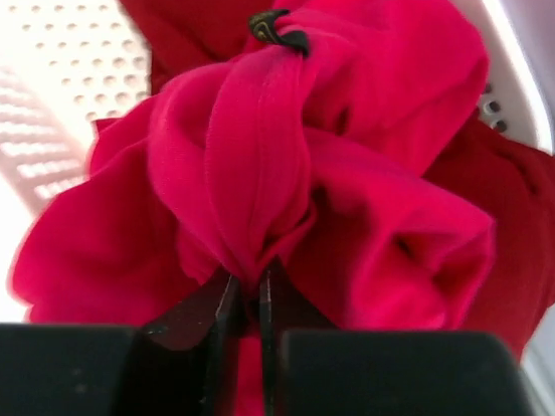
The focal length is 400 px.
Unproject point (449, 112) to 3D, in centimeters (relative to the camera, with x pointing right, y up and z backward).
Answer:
(8.2, 4.6, -18.8)

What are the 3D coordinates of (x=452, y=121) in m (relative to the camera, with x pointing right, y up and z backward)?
(0.084, 0.042, -0.190)

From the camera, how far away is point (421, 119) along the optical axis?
0.589ft

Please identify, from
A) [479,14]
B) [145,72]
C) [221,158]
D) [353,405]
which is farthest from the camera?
[145,72]

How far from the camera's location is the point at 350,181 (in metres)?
0.132

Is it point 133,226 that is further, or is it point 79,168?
point 79,168

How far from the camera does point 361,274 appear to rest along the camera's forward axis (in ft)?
0.433

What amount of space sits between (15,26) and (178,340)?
239mm

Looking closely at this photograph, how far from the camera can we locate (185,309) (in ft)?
0.287

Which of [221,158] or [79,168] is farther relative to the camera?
[79,168]

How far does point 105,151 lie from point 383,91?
0.121 metres

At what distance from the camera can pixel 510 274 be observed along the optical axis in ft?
0.608

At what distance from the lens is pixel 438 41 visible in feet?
0.583

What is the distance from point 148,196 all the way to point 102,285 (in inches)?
1.52

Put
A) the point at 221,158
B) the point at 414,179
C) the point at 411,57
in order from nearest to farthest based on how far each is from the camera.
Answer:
the point at 221,158 → the point at 414,179 → the point at 411,57

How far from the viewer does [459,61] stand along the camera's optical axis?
18.1 centimetres

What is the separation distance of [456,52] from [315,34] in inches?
3.12

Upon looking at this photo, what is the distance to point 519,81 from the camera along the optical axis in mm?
207

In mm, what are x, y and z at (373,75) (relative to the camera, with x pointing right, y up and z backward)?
(38, 52, -156)

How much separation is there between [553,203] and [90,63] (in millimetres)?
263

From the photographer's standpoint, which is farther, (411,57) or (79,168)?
(79,168)

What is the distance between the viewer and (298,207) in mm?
123

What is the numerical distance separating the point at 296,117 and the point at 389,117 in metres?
0.061
